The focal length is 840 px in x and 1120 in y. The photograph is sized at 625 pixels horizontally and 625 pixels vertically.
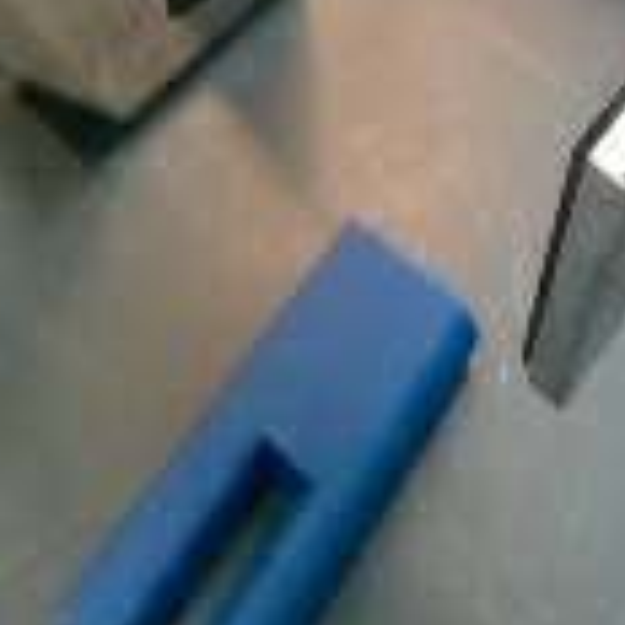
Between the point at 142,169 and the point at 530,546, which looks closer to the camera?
the point at 530,546

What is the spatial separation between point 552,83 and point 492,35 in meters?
0.02

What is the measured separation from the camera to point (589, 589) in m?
0.18

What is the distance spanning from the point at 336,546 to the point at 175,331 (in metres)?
0.07

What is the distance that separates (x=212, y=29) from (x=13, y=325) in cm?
9.1

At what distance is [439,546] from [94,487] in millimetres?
81

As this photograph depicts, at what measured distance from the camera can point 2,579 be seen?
0.620 feet

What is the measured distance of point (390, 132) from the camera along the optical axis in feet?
0.81

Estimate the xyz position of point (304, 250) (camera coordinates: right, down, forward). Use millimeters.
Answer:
(-2, -13, 228)

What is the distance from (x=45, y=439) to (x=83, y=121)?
0.266 feet

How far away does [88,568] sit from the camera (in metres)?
0.19

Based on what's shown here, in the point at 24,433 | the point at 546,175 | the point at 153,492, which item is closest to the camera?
the point at 153,492

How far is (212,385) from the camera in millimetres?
210

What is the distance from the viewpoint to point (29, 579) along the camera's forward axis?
0.19m

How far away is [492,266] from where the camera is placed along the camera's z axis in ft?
0.73

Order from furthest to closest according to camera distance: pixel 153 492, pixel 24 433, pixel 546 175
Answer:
1. pixel 546 175
2. pixel 24 433
3. pixel 153 492

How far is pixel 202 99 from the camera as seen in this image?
0.836ft

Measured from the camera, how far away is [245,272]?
0.23m

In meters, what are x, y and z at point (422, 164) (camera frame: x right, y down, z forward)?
(0.032, -0.032, 0.241)

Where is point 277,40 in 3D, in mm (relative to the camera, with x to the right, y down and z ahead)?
(-11, -65, 265)

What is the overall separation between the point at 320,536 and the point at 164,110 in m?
0.12

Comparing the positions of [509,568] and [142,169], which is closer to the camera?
[509,568]

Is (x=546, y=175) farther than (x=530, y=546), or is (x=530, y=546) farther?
(x=546, y=175)
